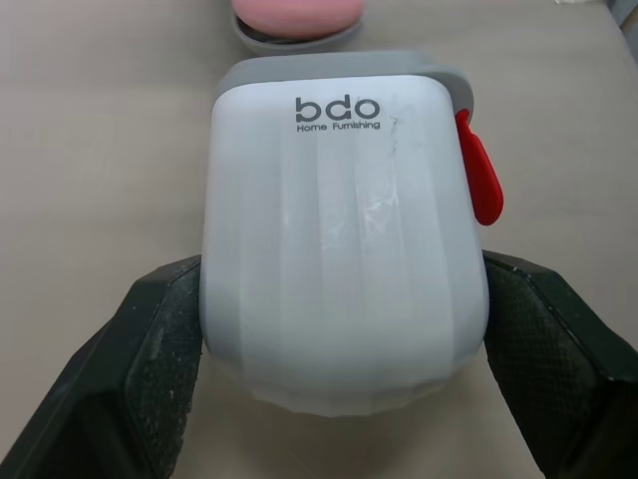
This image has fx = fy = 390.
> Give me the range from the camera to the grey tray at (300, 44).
6.6 inches.
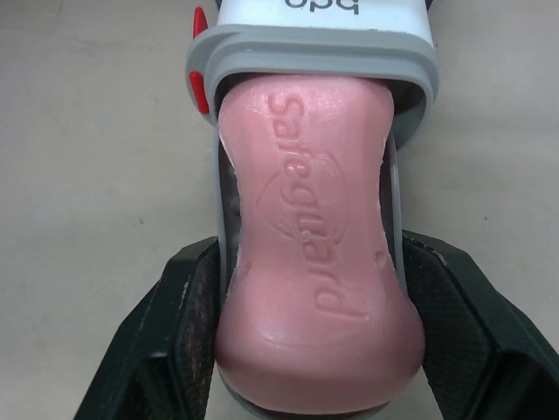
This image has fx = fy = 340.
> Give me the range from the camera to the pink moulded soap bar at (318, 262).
2.8 inches.
